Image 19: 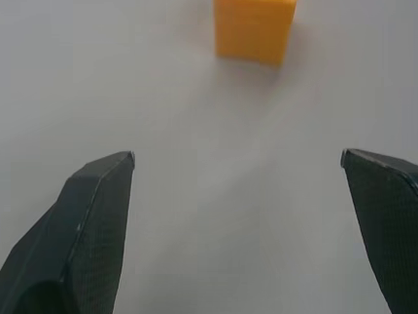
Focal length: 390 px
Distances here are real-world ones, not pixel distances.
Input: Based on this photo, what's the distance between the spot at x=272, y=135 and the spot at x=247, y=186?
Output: Roughly 0.025 meters.
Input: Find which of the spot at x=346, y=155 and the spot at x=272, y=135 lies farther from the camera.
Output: The spot at x=272, y=135.
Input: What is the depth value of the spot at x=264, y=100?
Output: Roughly 0.159 meters.
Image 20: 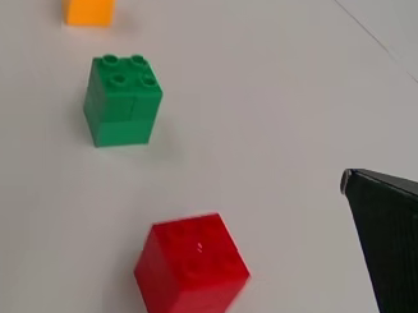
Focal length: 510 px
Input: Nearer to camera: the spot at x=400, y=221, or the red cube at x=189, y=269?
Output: The spot at x=400, y=221.
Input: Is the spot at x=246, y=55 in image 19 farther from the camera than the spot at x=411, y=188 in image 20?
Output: Yes.
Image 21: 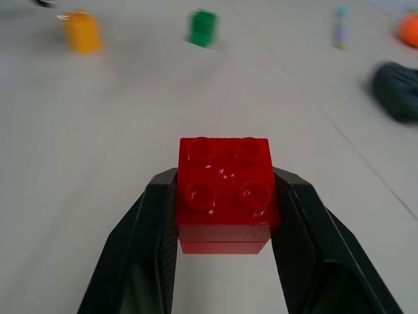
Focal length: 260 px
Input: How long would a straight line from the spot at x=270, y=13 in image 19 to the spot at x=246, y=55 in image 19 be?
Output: Roughly 0.026 meters.
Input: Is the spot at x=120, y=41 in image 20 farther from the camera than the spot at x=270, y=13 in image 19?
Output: Yes.
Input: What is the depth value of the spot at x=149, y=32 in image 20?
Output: Roughly 0.351 meters.
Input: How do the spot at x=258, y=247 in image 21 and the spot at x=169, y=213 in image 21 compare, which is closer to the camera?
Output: The spot at x=169, y=213 in image 21.
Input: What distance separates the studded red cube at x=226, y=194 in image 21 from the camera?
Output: Roughly 0.081 meters.
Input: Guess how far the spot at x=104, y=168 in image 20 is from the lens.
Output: Roughly 0.255 meters.
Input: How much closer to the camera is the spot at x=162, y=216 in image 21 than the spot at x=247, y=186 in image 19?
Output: 0.073 meters.
